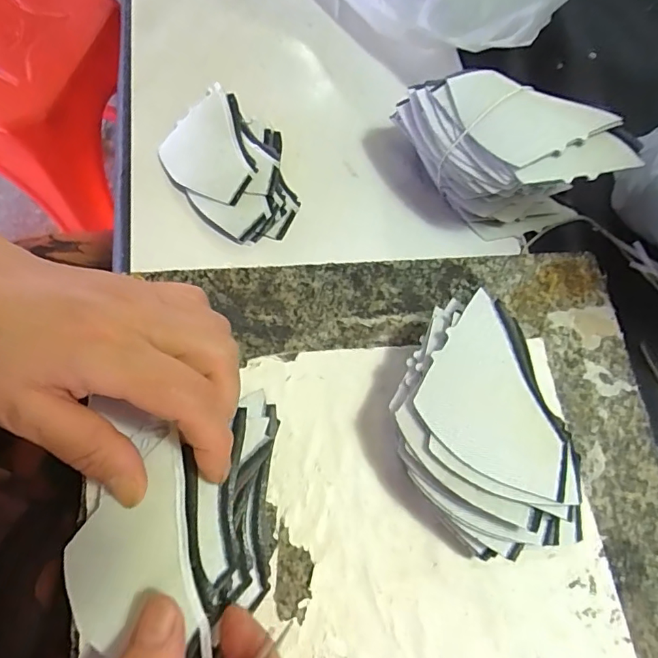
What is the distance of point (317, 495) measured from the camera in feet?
0.797

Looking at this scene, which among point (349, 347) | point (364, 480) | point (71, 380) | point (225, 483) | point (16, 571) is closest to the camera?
point (71, 380)

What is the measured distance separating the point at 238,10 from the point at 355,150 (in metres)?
0.185

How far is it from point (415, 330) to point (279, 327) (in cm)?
7.8

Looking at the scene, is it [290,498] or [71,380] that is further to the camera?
[290,498]

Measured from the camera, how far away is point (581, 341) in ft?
0.930

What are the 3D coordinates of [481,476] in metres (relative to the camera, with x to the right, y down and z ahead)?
(0.064, 0.062, 0.204)

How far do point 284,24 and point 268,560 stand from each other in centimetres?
41.7

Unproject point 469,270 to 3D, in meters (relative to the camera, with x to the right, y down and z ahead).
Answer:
(0.085, -0.036, 0.296)

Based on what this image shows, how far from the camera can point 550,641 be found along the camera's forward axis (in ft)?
0.746

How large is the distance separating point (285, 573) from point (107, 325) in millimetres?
140

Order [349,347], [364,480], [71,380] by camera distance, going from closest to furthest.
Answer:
[71,380]
[364,480]
[349,347]

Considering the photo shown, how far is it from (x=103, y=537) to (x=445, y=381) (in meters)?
0.164

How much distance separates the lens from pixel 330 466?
248 millimetres

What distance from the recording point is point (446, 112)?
0.291 metres

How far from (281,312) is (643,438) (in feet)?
0.688

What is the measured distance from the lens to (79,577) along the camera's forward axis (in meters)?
0.204

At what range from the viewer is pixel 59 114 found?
68.7cm

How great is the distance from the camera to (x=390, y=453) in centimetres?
25.3

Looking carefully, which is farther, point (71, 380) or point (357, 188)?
point (357, 188)

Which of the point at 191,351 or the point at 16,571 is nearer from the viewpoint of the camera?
the point at 191,351

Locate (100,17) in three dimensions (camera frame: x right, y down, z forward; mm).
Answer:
(-326, -444, 695)

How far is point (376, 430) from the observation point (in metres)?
0.256
